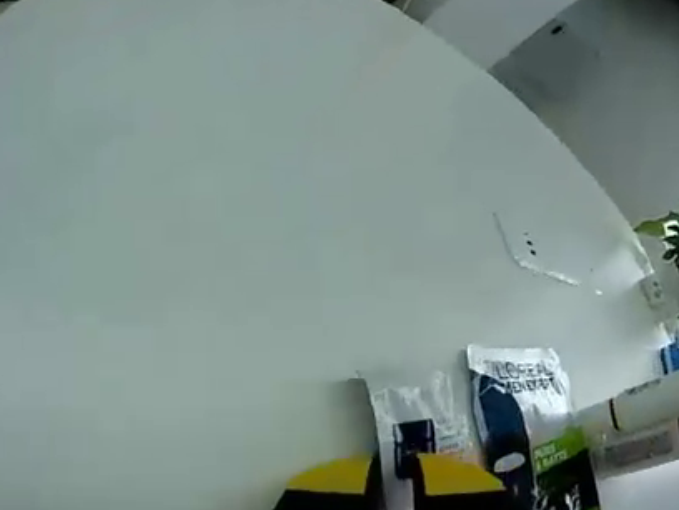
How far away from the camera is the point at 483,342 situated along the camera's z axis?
0.18 metres

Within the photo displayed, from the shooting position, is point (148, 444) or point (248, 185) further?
point (248, 185)

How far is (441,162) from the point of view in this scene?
0.895 ft

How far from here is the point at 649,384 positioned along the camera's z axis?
154mm

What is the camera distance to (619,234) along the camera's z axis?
811 millimetres

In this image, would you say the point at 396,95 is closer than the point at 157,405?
No

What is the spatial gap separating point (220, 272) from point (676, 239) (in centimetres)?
110.1

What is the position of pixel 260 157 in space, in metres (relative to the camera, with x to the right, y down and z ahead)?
(-0.040, -0.048, 0.167)

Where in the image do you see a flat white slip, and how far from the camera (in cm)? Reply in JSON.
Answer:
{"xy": [551, 252], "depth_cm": 32.2}

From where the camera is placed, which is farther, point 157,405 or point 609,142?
point 609,142

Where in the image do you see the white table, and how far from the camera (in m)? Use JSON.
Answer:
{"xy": [177, 239], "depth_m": 0.122}

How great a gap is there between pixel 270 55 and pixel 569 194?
0.57 meters

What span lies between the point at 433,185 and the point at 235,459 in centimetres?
21.2

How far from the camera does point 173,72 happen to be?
6.53 inches

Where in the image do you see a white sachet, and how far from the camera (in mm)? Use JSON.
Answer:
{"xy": [410, 419], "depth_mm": 126}

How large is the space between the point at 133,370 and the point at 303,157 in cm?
13.3

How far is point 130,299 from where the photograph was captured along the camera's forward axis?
10.2cm

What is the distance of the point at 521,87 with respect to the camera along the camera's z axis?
8.571ft

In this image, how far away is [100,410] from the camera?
0.08m

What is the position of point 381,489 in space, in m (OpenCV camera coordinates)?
(0.012, 0.080, 0.101)
